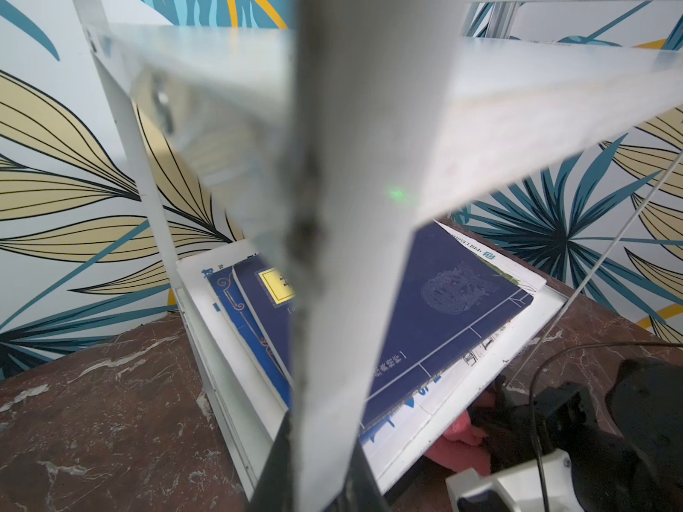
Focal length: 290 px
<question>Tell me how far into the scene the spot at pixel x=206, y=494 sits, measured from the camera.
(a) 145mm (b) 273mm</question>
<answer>b</answer>
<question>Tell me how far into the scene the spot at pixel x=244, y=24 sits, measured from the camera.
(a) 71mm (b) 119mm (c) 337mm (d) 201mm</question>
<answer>c</answer>
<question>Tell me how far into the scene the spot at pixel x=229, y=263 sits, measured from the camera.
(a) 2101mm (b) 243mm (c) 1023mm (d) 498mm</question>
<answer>b</answer>
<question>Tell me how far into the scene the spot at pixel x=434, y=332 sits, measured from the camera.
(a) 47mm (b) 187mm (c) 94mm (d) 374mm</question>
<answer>b</answer>
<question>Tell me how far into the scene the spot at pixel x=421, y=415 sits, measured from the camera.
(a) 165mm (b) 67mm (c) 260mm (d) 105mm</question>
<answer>a</answer>
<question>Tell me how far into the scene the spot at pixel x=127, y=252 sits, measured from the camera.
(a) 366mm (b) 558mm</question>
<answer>a</answer>
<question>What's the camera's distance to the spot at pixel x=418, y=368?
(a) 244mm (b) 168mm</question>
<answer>b</answer>
